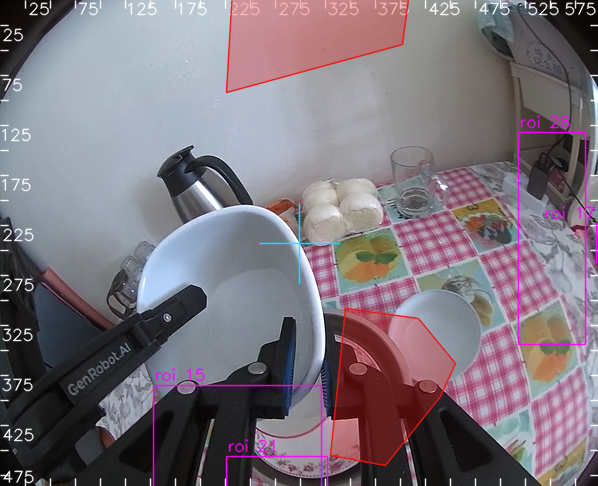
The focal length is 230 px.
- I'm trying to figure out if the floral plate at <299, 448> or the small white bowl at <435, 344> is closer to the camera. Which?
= floral plate
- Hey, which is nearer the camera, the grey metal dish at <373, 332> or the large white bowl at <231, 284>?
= large white bowl
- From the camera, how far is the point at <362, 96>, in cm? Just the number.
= 37.3
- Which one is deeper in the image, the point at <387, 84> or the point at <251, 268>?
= point at <387, 84>
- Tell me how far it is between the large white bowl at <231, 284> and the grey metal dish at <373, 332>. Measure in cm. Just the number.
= 17.3
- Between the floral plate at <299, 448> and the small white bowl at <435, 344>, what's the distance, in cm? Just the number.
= 20.8
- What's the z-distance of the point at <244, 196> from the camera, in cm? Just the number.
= 39.0
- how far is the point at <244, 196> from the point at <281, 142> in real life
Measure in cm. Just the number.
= 17.3
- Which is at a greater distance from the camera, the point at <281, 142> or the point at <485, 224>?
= point at <281, 142>
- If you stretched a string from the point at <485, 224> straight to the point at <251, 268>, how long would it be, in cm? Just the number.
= 41.5
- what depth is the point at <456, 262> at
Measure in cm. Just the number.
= 30.8
